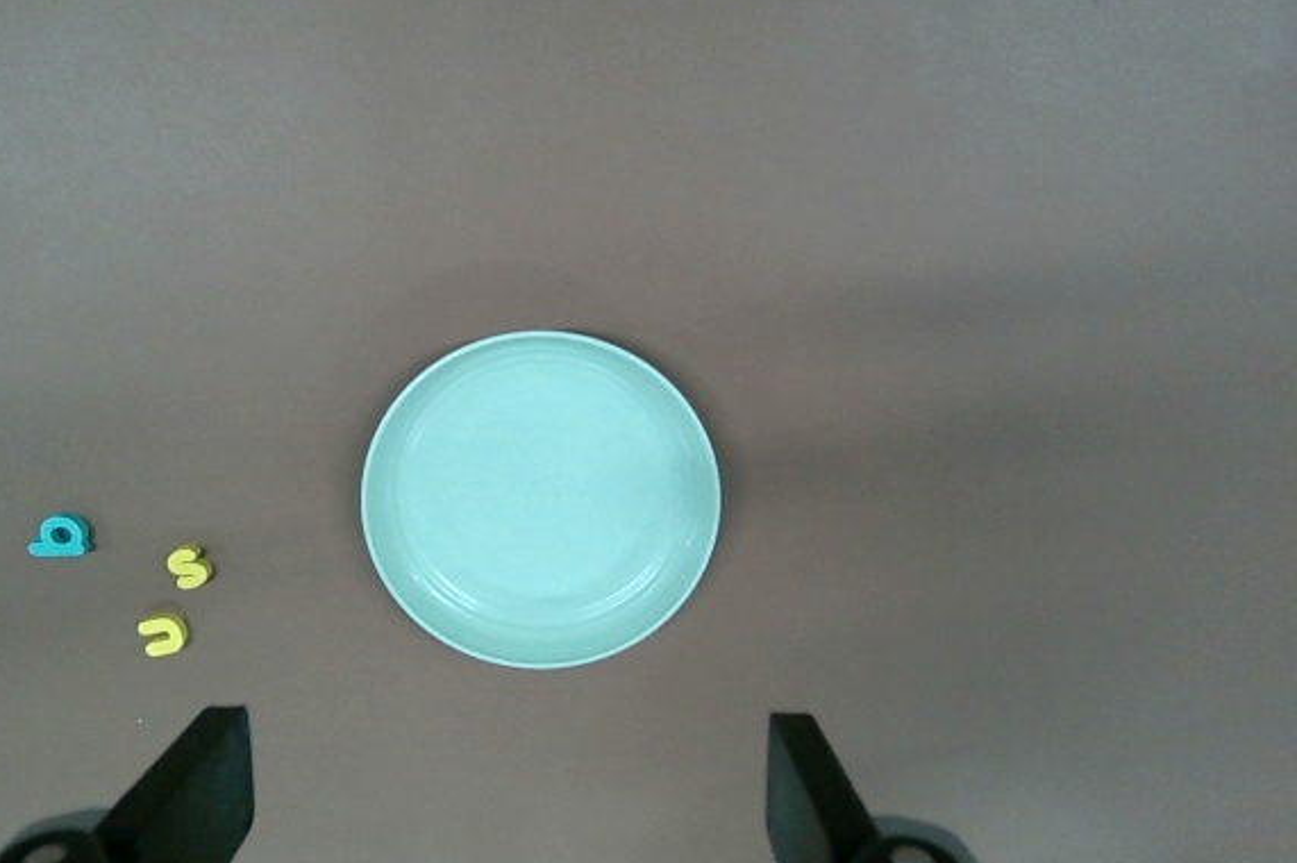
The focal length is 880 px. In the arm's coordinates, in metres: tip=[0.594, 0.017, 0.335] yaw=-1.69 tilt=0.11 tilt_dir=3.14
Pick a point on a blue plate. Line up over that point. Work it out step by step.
Blue plate: pixel (541, 489)
Where the gripper would land: (542, 383)
Offset right in the picture ~ -0.002 m
Offset up in the picture ~ -0.063 m
Picture right, in the arm's axes = (cos(yaw), sin(yaw)) = (cos(-1.69), sin(-1.69)) = (-0.119, -0.993)
Picture up, in the arm's axes = (-sin(yaw), cos(yaw)) = (0.993, -0.119)
Move = offset right * picture right + offset up * picture up = -0.002 * (-0.119, -0.993) + (-0.063) * (0.993, -0.119) = (-0.062, 0.009) m
Goal = tip + move = (0.594, 0.017) + (-0.062, 0.009) = (0.532, 0.026) m
Distance to move = sqrt((-0.062)**2 + 0.009**2) = 0.063 m
Lined up before moving (within 0.02 m)? 0.063 >= 0.02, so no
